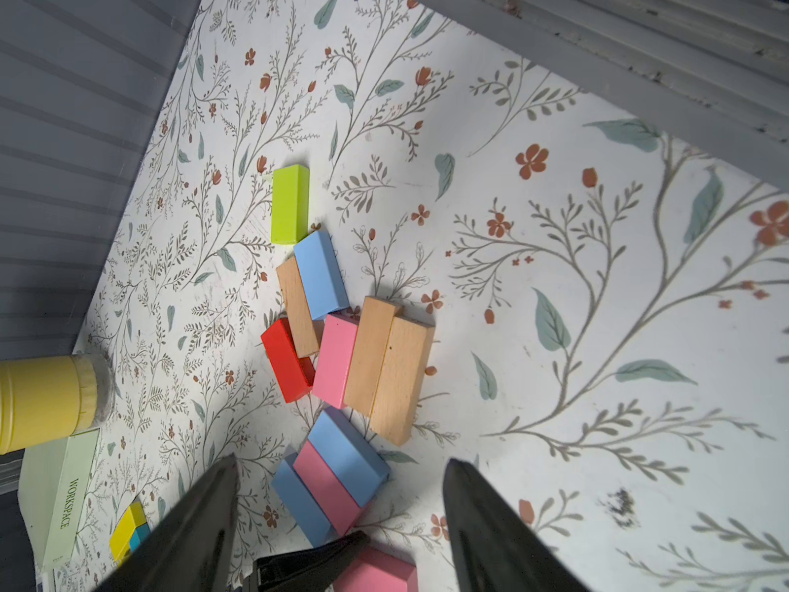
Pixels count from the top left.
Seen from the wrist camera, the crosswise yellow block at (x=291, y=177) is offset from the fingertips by 5 cm to the left.
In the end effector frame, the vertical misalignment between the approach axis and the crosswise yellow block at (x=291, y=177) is 4 cm up.
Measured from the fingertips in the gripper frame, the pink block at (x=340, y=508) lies 0 cm to the left, 15 cm down and 9 cm forward.
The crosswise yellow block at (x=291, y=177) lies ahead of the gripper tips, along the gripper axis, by 22 cm.
